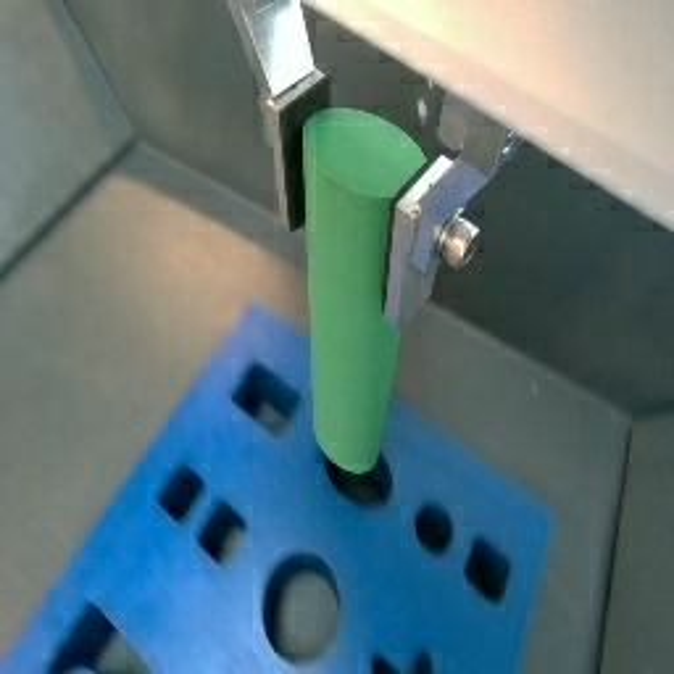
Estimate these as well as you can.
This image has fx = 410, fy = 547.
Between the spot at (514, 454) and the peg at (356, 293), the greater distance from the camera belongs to the spot at (514, 454).
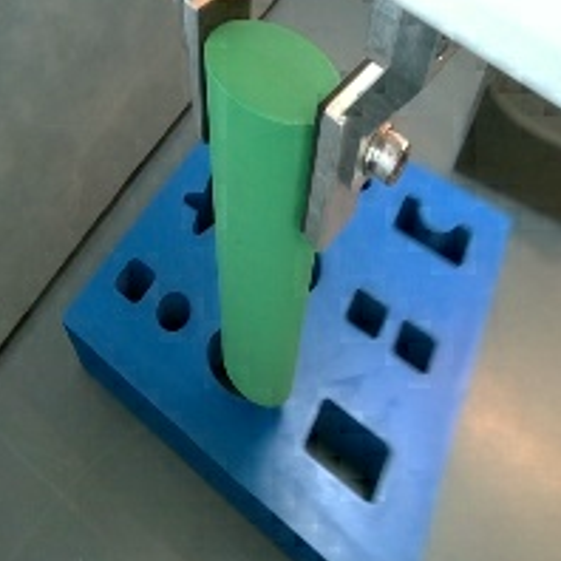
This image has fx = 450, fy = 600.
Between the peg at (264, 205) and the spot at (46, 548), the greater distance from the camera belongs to the spot at (46, 548).
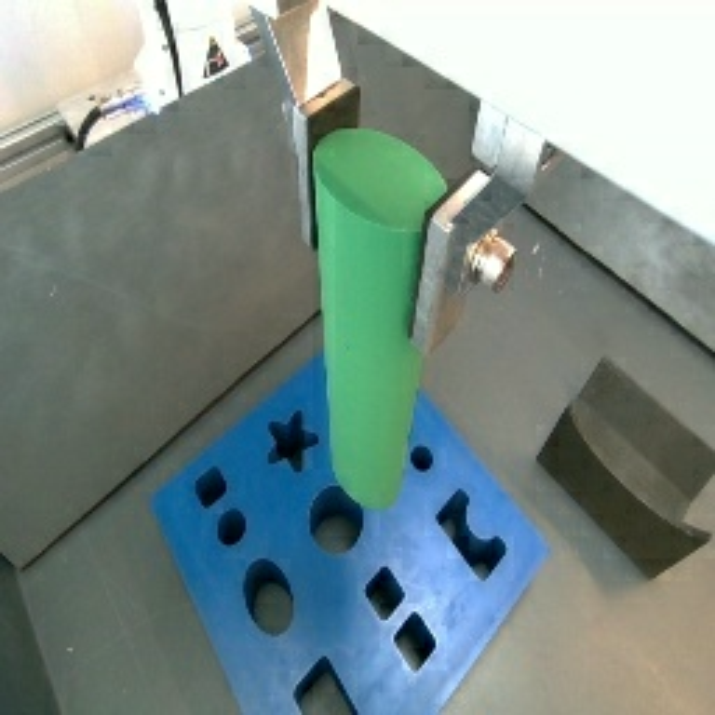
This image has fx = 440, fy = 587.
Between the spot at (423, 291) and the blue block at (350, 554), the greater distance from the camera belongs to the blue block at (350, 554).
